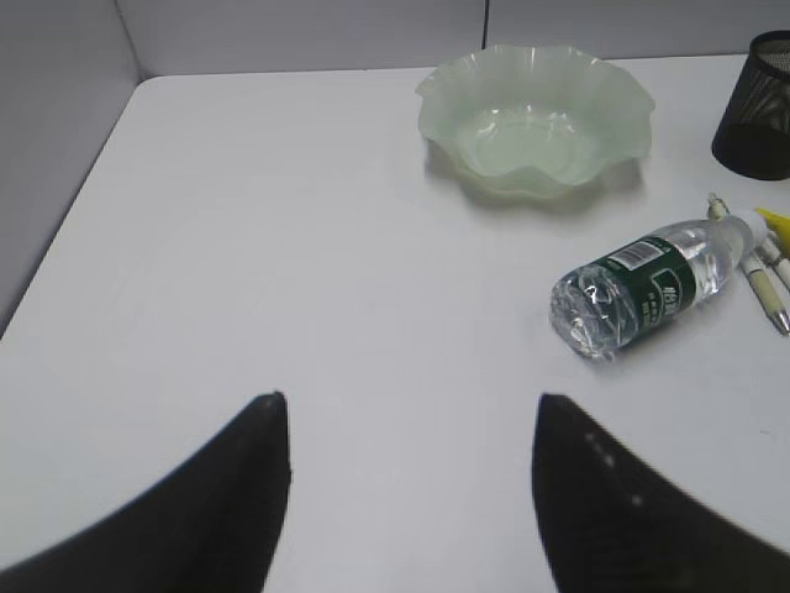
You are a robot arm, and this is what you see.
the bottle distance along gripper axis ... 10.5 inches
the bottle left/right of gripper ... Right
